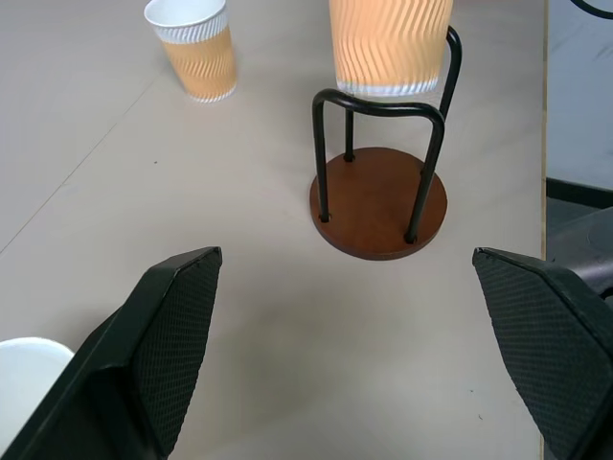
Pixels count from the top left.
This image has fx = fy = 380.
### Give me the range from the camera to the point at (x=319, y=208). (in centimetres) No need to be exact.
Roughly 29 centimetres.

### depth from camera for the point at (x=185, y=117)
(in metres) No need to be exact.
That's 0.37 metres.

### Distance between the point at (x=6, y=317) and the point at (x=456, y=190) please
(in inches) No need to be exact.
They're about 14 inches apart.

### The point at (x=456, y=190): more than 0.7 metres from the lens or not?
No.

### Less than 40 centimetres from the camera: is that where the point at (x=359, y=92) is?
Yes.

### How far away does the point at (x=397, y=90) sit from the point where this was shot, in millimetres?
Approximately 191 millimetres.

